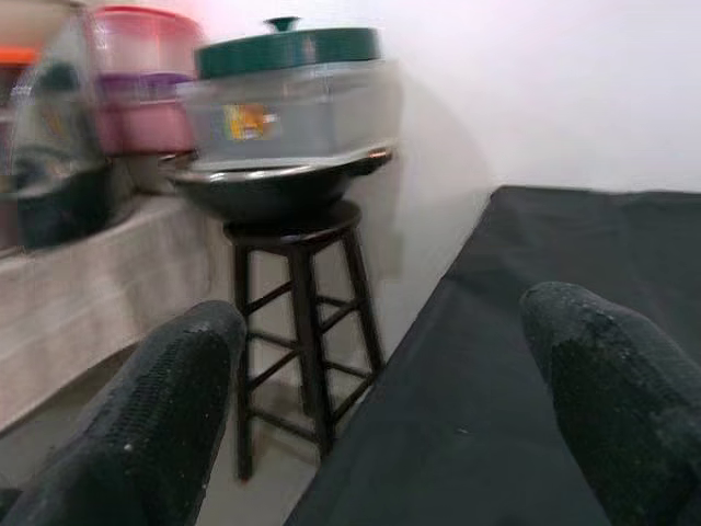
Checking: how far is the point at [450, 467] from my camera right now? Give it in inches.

About 9.6 in

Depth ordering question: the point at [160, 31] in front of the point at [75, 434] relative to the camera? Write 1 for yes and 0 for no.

0

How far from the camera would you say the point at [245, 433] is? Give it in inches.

About 36.3 in

